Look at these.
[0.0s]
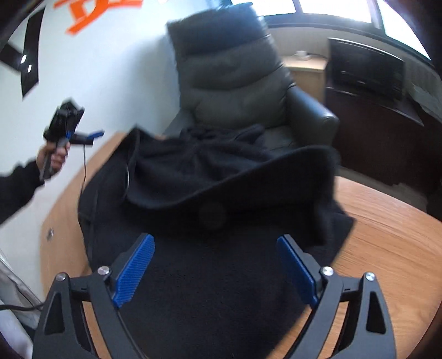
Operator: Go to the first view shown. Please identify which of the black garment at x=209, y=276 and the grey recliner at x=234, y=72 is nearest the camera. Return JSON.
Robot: {"estimate": "black garment"}
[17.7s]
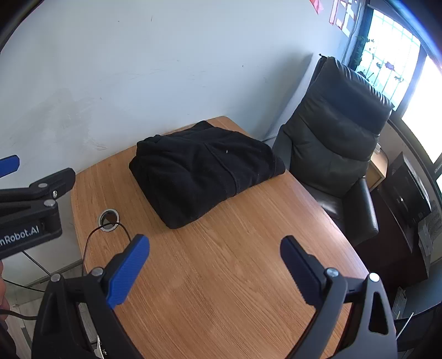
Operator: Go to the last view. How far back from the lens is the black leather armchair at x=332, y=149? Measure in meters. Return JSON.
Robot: {"estimate_m": 0.729}
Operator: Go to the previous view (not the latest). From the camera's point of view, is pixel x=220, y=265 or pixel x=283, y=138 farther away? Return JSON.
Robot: {"estimate": "pixel x=283, y=138"}
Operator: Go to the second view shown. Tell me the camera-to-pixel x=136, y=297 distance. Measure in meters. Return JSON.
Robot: {"estimate_m": 0.341}
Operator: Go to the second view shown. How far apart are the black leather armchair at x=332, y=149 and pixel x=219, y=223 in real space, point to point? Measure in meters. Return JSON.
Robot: {"estimate_m": 0.722}
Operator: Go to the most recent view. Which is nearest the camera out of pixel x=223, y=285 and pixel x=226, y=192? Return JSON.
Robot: {"estimate": "pixel x=223, y=285"}
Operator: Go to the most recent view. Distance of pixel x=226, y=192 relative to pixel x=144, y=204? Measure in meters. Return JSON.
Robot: {"estimate_m": 0.246}
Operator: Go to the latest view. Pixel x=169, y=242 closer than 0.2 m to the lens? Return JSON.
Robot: {"estimate": false}
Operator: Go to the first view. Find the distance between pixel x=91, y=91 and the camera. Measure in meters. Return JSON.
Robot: {"estimate_m": 0.563}
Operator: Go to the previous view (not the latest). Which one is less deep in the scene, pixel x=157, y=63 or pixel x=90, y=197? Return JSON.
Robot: {"estimate": "pixel x=90, y=197"}
